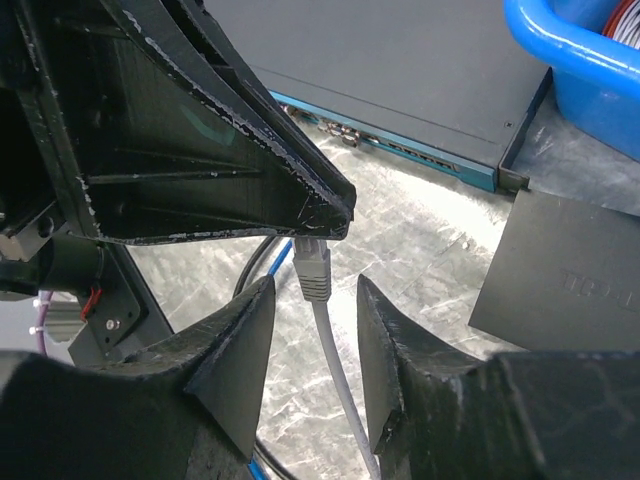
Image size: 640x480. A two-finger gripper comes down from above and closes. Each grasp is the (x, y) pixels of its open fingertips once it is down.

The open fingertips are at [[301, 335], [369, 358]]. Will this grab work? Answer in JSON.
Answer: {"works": true}

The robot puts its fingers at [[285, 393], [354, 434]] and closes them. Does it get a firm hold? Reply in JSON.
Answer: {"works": false, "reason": "misses"}

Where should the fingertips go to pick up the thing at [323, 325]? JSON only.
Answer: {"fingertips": [[299, 343], [376, 372]]}

